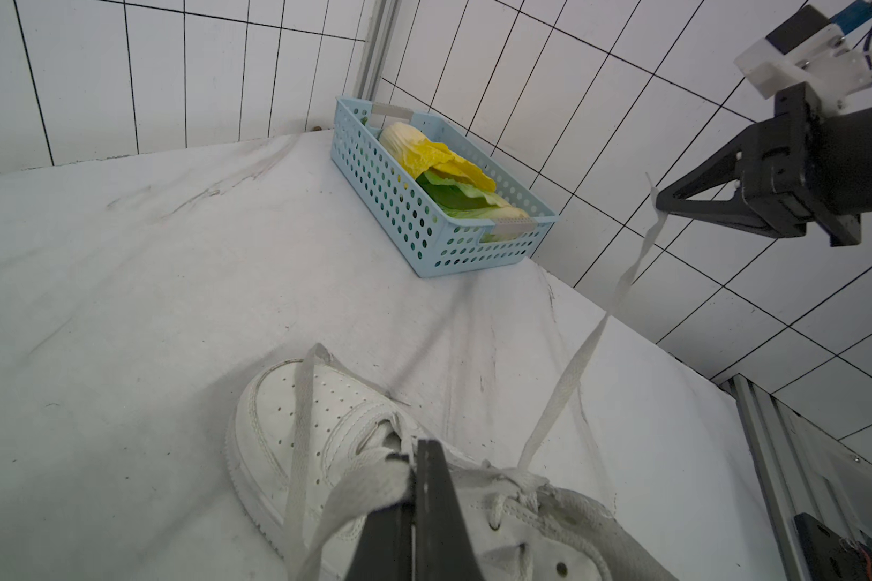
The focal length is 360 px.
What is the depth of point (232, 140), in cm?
48.9
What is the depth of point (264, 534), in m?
0.188
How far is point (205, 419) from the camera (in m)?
0.219
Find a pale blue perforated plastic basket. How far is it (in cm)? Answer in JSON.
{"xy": [445, 244], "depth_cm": 37.0}
